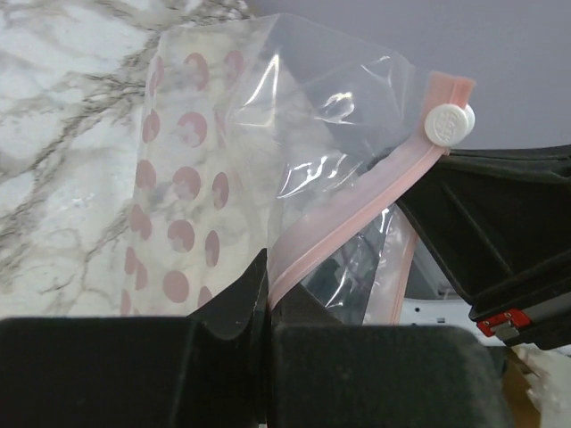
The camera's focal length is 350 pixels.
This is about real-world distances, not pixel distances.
From the point at (260, 298) to the point at (93, 91) it is 0.418 m.
Measured from the camera, the farther of the point at (45, 47) and the point at (535, 252) is the point at (45, 47).
In camera coordinates, the point at (93, 91) has a depth of 0.405 m.
In this image, the depth of the point at (542, 191) is roughly 0.131 m.
The distance from the point at (246, 297) to the point at (535, 252) is 0.119 m.
From the lens, the point at (131, 152) is about 0.420 m away.
The point at (246, 297) has a depth from the camera of 0.093 m.
The point at (45, 47) lies at a distance from the point at (131, 152) of about 0.140 m.
